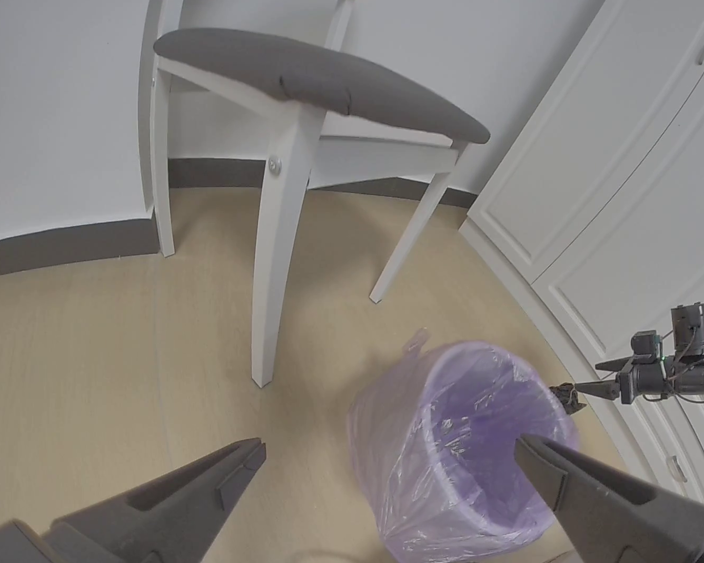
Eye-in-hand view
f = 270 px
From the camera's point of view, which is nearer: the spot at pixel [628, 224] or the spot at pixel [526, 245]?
The spot at pixel [628, 224].
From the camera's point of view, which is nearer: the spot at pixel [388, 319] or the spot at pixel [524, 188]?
The spot at pixel [388, 319].
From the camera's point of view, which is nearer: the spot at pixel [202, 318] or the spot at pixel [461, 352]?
The spot at pixel [461, 352].
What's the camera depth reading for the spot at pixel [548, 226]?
75.8 centimetres.
